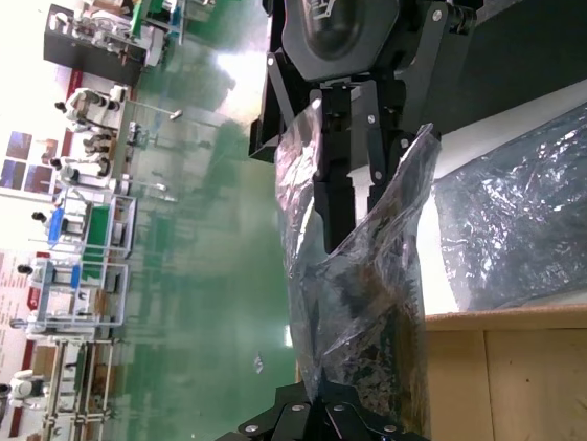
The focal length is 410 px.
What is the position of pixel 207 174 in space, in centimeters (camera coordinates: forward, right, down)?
(385.8, -79.9, -42.9)

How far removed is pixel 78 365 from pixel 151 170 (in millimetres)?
2817

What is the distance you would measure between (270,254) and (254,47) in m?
1.810

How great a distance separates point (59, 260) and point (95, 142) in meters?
2.267

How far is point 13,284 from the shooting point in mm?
5989

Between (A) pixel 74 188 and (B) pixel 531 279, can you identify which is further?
(A) pixel 74 188

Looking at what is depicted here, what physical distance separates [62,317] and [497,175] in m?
6.315

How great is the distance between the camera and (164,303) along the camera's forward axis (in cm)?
436.1

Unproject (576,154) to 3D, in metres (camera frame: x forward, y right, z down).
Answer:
(0.366, 0.256, -0.060)

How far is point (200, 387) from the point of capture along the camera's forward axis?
315.7 centimetres

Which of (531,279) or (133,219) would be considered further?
(133,219)

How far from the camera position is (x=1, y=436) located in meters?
5.652

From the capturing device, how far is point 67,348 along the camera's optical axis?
5.472 metres

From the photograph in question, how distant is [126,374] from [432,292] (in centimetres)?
563.6

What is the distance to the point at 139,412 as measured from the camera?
174.90 inches

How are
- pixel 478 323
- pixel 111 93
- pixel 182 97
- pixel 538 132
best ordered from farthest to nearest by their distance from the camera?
pixel 182 97 → pixel 111 93 → pixel 538 132 → pixel 478 323

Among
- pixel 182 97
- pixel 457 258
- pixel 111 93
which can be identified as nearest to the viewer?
pixel 457 258

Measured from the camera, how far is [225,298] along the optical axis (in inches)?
119.89

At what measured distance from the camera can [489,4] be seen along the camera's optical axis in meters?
0.318

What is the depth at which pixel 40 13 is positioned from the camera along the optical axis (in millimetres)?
6553

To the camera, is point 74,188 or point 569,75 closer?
point 569,75

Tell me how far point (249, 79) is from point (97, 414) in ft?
15.563

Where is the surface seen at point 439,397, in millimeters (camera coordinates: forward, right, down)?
(459, 167, 201)
